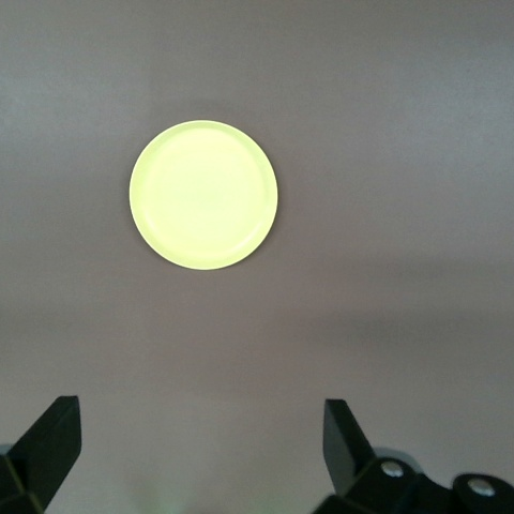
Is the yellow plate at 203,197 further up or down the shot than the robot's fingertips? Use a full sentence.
In the shot, the yellow plate at 203,197 appears further up.
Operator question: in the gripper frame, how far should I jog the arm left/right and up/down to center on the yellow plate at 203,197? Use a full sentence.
Aligning the claw with the yellow plate at 203,197 in the gripper's frame takes 2.4 centimeters to the left and 9.4 centimeters up.
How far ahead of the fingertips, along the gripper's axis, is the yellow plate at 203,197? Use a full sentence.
Moving straight along its axis, the tool tip reaches the level of the yellow plate at 203,197 after 37.4 centimeters.
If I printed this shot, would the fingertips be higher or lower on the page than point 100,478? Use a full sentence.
The fingertips are higher in the shot.
